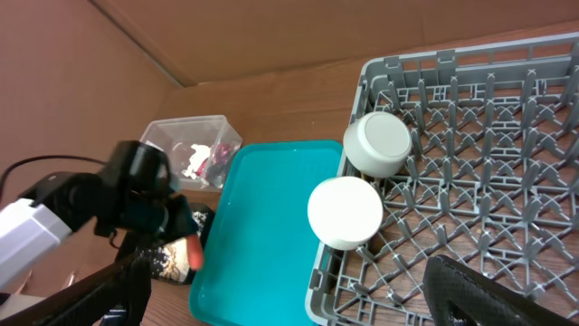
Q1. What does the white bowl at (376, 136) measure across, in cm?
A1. approximately 11 cm

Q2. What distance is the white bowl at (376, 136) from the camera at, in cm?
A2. approximately 48 cm

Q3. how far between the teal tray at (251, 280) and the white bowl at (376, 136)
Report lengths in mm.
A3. approximately 368 mm

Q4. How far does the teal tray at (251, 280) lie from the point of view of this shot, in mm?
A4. approximately 585 mm

